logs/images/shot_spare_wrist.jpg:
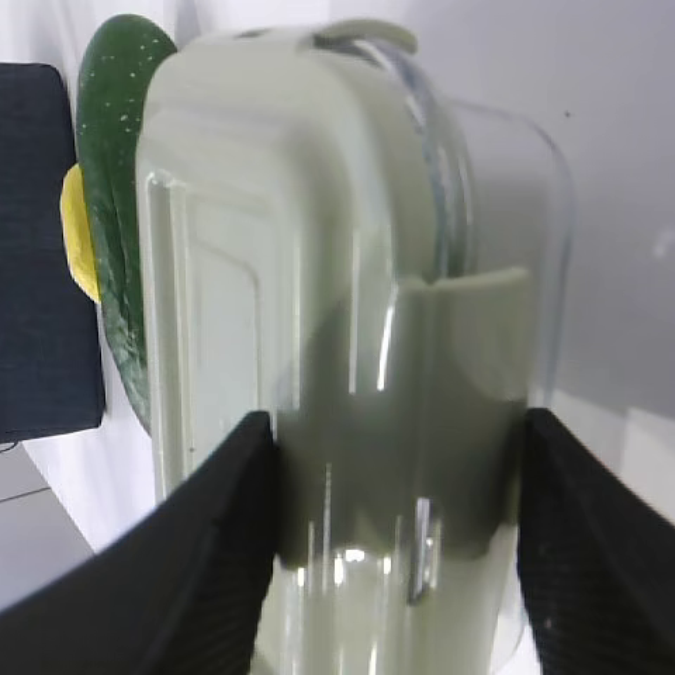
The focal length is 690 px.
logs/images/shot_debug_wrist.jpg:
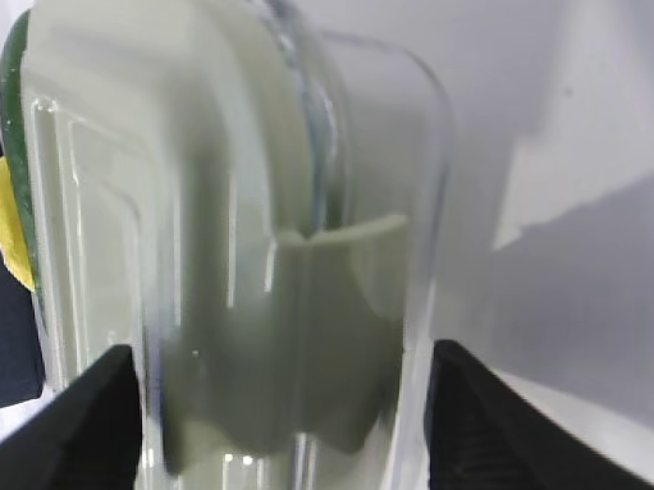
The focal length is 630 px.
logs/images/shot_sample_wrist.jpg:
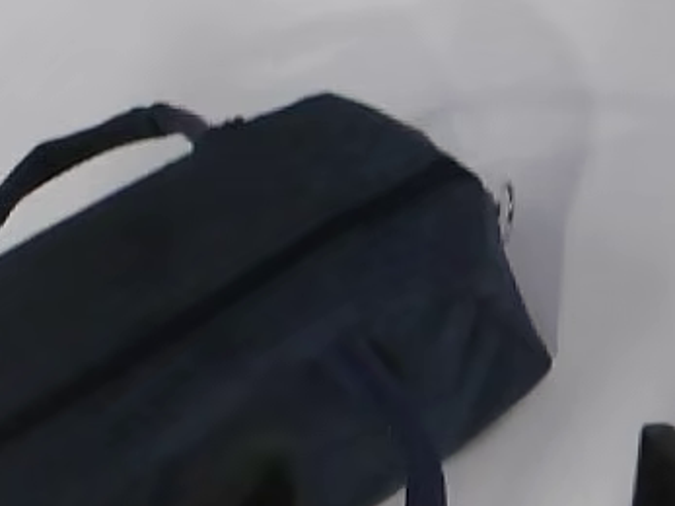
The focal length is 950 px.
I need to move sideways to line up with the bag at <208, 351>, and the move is 3.2 inches to the left.
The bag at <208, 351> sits 12.9 inches from the camera.
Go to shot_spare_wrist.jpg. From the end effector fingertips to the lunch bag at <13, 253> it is 14.7 inches.
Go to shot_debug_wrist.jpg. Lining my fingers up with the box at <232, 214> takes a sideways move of 0.3 inches to the left.
